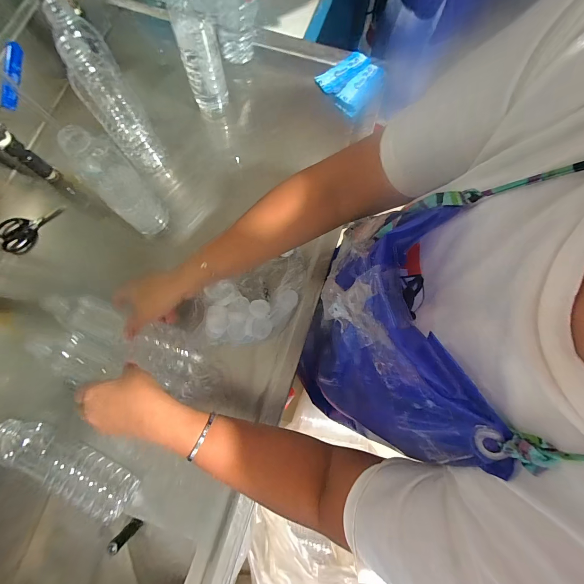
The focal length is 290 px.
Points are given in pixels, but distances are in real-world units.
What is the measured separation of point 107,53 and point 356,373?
0.543 meters

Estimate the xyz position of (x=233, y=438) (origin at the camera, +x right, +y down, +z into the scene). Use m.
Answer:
(-0.063, 0.156, 0.307)

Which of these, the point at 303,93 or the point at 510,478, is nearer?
the point at 510,478

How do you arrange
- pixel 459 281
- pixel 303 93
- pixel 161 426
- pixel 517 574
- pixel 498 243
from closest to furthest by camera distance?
pixel 517 574, pixel 498 243, pixel 459 281, pixel 161 426, pixel 303 93

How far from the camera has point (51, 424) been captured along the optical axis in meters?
0.433

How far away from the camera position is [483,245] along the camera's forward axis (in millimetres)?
181

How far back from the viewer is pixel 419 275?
0.792ft

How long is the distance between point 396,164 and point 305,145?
1.137ft

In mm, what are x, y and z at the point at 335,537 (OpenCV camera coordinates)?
(42, 236, 276)

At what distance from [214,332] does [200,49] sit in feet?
1.444

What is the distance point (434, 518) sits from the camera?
0.176m

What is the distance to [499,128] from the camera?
0.604ft

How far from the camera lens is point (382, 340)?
20.1 centimetres

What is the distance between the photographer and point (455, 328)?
185 mm

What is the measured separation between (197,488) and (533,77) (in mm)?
577

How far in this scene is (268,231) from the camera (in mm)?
339

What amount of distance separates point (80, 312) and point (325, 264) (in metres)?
0.376

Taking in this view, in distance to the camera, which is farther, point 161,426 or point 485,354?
point 161,426

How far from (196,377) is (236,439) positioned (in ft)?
0.578

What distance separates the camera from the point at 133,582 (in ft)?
2.331

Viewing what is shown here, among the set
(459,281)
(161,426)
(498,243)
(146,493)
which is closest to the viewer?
(498,243)

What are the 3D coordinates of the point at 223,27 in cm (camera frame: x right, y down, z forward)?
(-12.6, -48.6, 52.7)

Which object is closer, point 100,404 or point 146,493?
point 100,404
